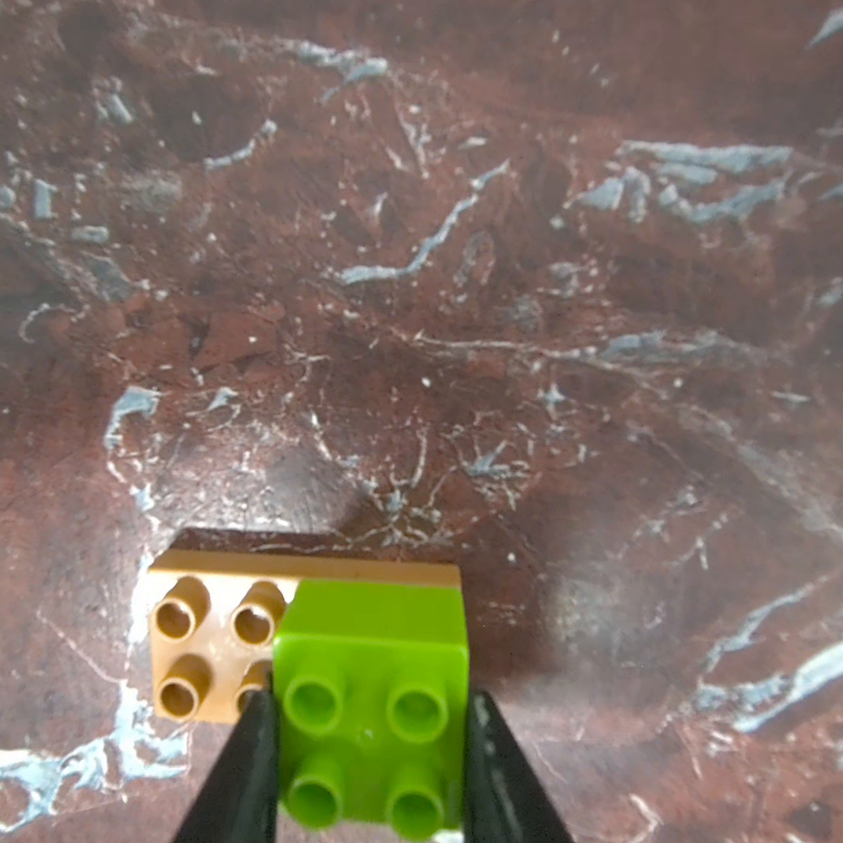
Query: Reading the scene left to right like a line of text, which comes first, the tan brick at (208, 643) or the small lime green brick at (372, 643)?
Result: the tan brick
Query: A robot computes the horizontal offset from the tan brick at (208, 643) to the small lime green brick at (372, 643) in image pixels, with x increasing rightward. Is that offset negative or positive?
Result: positive
